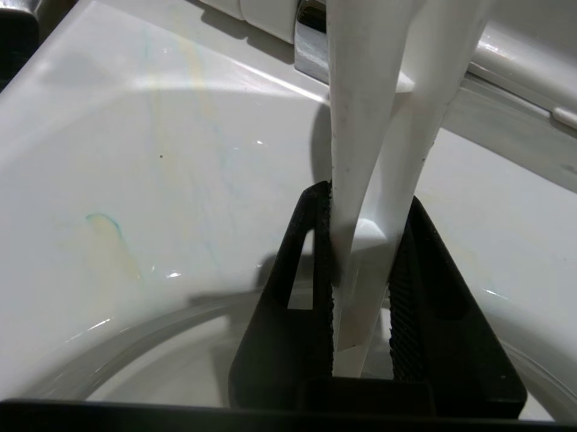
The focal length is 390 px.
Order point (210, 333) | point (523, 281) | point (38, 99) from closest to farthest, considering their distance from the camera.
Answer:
point (523, 281), point (38, 99), point (210, 333)

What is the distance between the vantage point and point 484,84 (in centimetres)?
11.4

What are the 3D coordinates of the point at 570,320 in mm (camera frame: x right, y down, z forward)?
(93, 35, 120)

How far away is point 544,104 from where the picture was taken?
107 mm

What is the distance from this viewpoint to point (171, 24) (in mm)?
151

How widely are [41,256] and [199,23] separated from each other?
0.100 m

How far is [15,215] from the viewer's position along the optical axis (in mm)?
133

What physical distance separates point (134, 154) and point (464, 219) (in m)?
0.116

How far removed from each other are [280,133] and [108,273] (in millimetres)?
73

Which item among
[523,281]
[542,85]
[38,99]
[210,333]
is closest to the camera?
[542,85]

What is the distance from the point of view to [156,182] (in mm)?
135

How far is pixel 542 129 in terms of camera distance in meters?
0.116

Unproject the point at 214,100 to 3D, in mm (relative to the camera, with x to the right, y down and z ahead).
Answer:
(-26, -42, 142)

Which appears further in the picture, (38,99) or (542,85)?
(38,99)

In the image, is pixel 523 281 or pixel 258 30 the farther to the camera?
pixel 258 30

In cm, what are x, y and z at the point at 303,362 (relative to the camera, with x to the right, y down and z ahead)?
(0.3, 2.7, 7.1)

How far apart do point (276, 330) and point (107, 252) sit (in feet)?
0.251

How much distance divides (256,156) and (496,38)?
0.266 ft

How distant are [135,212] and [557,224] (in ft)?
0.475

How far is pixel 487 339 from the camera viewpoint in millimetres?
72

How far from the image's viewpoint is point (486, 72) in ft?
0.353

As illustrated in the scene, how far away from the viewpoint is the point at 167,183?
13.5 cm

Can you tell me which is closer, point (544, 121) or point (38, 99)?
point (544, 121)
